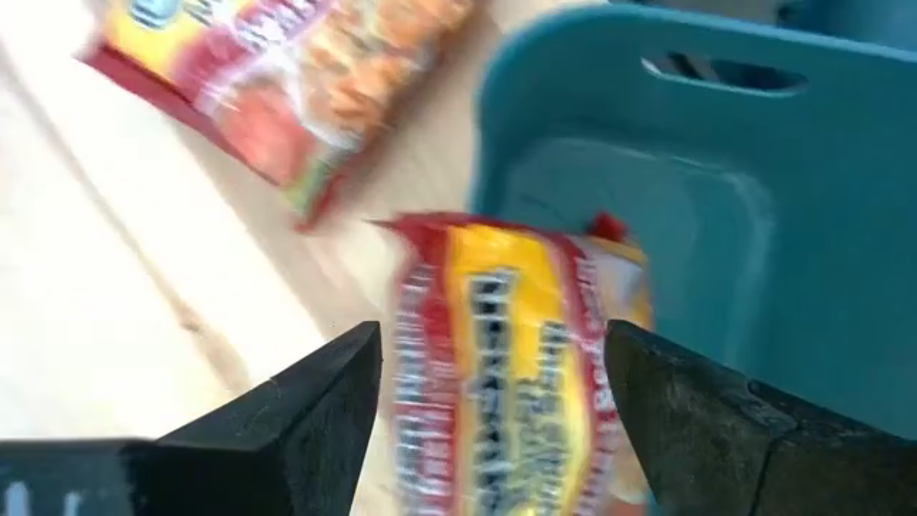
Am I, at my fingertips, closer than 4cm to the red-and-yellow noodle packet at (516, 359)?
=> Yes
